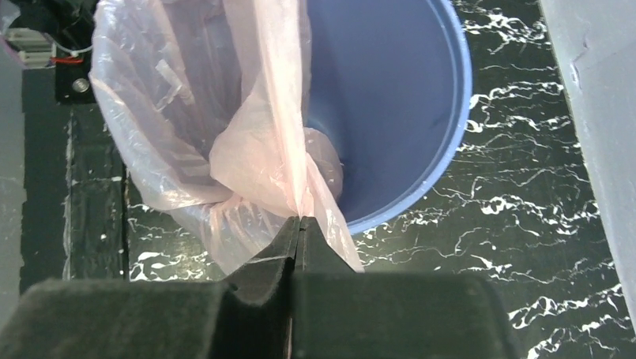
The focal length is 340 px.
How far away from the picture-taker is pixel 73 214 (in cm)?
44.1

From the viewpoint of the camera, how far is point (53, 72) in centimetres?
47.6

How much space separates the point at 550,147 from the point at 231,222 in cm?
56.8

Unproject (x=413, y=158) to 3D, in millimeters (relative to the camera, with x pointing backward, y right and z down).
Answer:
(-268, 75, -16)

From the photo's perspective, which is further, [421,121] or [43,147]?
[43,147]

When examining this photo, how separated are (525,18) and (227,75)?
0.570 metres

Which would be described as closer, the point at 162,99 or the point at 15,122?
the point at 162,99

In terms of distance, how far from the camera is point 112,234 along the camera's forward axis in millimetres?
443

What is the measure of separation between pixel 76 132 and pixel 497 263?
0.624 meters

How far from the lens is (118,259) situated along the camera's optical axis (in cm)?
43.8

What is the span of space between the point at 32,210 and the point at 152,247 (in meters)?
0.158

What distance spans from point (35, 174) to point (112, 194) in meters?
0.100

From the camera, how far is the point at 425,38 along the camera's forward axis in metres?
0.271

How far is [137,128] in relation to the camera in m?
0.203

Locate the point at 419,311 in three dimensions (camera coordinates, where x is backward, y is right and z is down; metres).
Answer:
(-0.032, 0.009, 0.012)

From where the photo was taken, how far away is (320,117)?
0.491 m

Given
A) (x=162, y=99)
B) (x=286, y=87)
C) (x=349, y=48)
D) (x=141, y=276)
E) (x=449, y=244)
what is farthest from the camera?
(x=449, y=244)

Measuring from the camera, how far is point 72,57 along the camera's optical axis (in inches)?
18.70

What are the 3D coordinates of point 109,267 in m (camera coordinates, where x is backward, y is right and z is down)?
(-0.434, -0.267, 0.112)

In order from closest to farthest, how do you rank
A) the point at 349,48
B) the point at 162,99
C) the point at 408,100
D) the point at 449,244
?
the point at 162,99, the point at 408,100, the point at 349,48, the point at 449,244

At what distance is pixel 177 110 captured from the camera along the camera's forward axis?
0.285 metres

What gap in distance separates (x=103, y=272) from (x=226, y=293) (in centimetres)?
48.5
